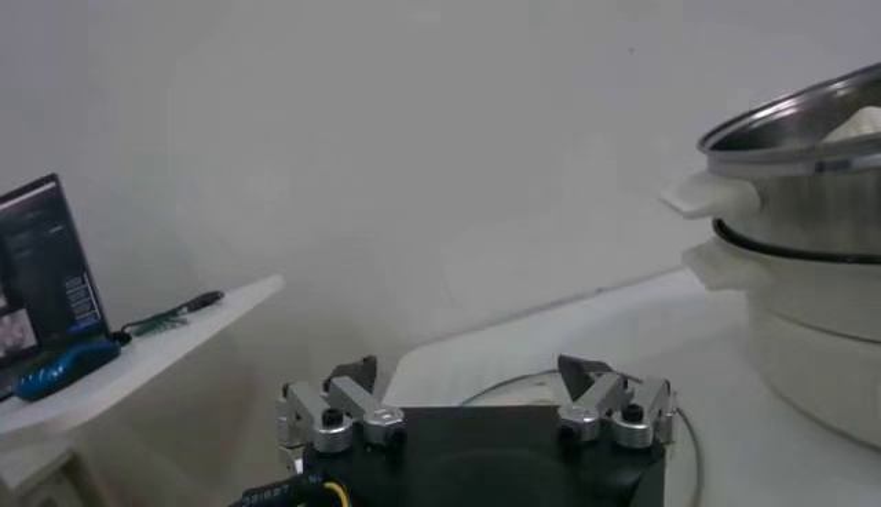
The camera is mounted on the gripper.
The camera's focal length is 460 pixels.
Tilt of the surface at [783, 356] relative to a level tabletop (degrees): 88 degrees
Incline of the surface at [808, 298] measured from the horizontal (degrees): 83 degrees
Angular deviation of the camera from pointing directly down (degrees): 79 degrees
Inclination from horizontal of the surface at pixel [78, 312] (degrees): 74 degrees
